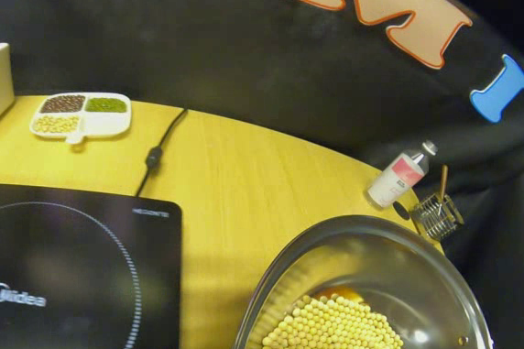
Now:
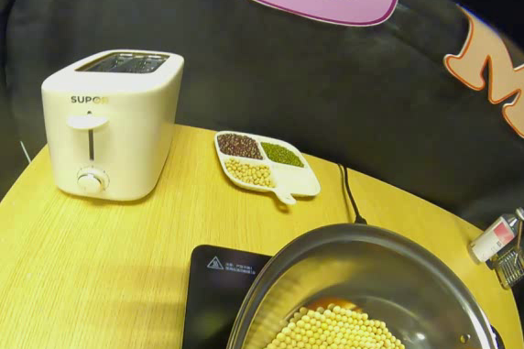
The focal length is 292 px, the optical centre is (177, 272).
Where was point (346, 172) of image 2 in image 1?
[186, 114]
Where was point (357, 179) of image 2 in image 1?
[200, 120]
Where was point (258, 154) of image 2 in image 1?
[78, 108]
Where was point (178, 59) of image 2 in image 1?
out of view
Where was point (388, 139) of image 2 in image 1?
[234, 74]
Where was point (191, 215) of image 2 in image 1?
out of view
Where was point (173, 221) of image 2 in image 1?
out of view
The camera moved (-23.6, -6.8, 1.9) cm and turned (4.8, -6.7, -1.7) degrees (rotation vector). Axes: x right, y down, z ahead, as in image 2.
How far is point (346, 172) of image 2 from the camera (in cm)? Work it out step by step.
In image 1: (186, 114)
Lens distortion: too large to triangulate
Depth ~ 45.2 cm
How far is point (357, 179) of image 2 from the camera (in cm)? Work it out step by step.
In image 1: (200, 120)
Lens distortion: too large to triangulate
Depth ~ 45.5 cm
